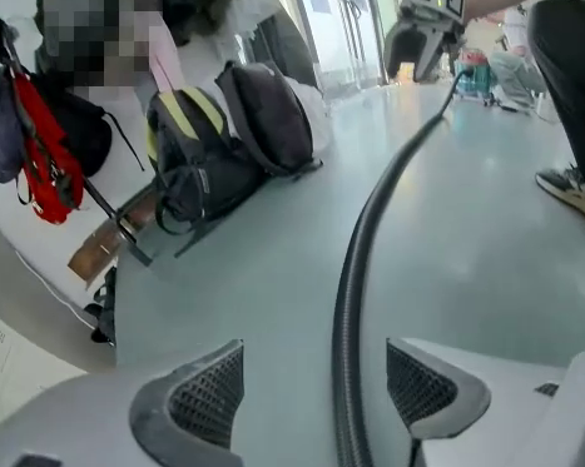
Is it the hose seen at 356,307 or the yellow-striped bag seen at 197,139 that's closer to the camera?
The hose
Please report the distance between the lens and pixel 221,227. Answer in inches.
Around 22.9 inches
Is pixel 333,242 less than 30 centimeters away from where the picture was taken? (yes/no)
No
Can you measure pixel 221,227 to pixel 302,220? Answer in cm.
Around 27.0 centimeters
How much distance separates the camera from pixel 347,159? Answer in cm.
Around 66.3 centimeters
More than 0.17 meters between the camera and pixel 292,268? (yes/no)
Yes
